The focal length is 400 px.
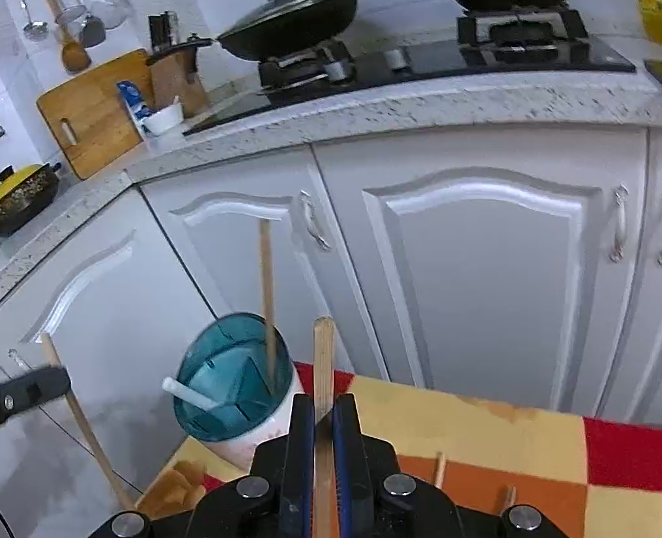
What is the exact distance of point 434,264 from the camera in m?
0.60

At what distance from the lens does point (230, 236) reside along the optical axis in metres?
0.77

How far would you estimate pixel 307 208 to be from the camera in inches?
24.58

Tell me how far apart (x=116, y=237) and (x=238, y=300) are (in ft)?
1.04

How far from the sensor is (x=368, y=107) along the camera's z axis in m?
0.46

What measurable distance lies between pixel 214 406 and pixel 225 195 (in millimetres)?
434

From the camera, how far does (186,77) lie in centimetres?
98.9

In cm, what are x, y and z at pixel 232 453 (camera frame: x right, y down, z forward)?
(-8.5, 15.9, 31.4)

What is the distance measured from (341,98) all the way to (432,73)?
0.13 meters

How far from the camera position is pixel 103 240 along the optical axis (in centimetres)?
73.1

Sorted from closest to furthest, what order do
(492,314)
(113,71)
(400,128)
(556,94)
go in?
(556,94), (400,128), (492,314), (113,71)

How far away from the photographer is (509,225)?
49.6 cm

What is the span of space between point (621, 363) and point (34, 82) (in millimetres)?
1490

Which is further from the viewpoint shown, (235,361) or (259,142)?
(259,142)

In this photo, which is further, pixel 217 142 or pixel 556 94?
pixel 217 142

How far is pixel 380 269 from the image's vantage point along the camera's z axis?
653 mm

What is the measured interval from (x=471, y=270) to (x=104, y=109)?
1.03m

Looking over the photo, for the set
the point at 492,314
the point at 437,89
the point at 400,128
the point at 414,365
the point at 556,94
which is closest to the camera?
the point at 556,94

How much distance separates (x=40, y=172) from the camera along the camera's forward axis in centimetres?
84.2

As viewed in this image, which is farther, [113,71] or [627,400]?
[113,71]

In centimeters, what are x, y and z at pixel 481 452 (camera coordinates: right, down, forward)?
(14.6, 17.1, 33.3)

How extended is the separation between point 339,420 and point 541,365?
642 millimetres

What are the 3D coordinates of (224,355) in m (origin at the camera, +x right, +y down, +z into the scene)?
(-0.109, 0.088, 0.395)
